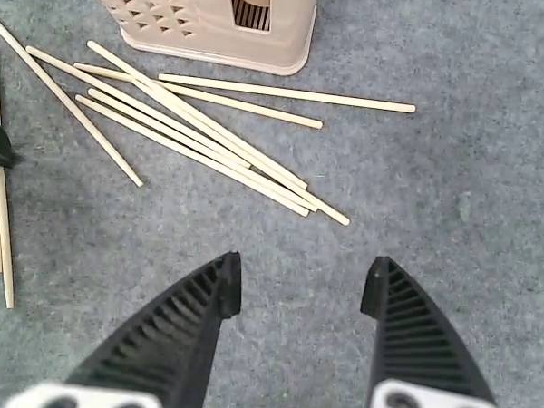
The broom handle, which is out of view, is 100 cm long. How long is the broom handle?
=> The broom handle is 100 cm long.
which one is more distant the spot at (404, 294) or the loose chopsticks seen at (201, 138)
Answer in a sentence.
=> The loose chopsticks seen at (201, 138) is deeper.
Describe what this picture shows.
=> Several thin wooden sticks lie scattered on a mottled grey surface near a beige plastic basket, with two black ridged gripper fingers reaching in from the bottom.
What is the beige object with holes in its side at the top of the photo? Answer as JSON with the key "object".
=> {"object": "basket"}
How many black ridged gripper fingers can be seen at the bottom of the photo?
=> Two fingers
